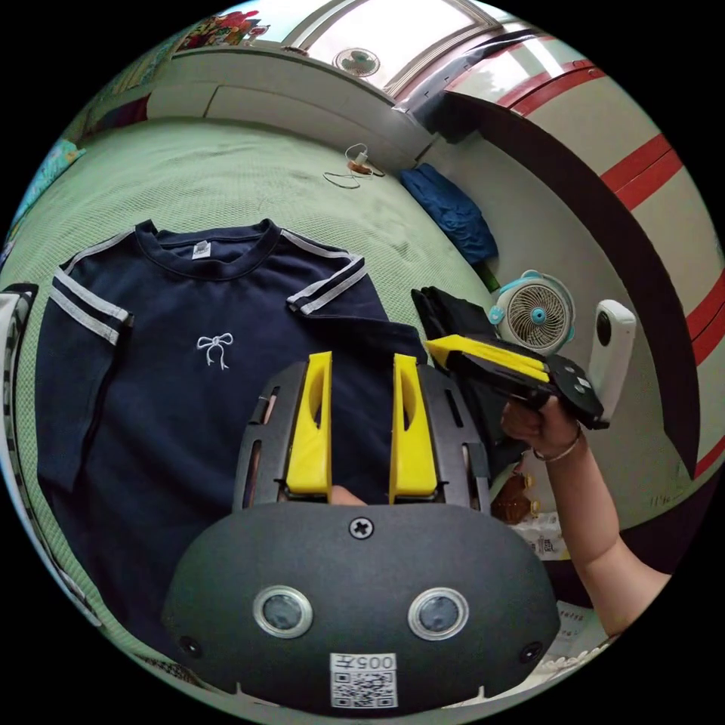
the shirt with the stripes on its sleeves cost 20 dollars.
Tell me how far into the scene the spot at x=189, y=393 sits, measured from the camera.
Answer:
6.1 inches.
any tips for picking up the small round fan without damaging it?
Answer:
hold it by the outer frame, gently
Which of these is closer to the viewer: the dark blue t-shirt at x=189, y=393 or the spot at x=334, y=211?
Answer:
The dark blue t-shirt at x=189, y=393.
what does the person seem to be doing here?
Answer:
they seem to be folding clothes on a bed using hand-held grippers.
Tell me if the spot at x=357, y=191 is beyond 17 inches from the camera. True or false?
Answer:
True.
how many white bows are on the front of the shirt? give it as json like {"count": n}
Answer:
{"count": 1}
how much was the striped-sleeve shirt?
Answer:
20 dollars
